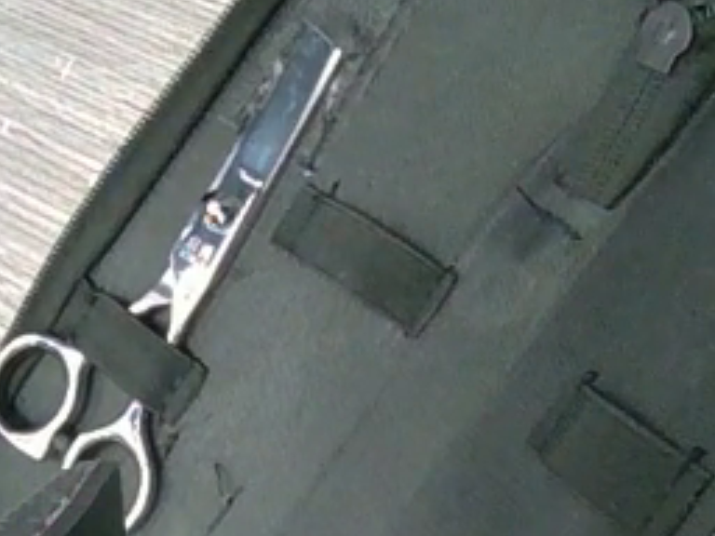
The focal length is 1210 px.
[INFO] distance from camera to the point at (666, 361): 9 in
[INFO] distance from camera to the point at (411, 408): 10 in
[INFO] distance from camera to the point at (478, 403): 10 in
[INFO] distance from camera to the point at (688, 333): 9 in
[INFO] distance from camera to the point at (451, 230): 10 in
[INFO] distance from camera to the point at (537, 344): 9 in
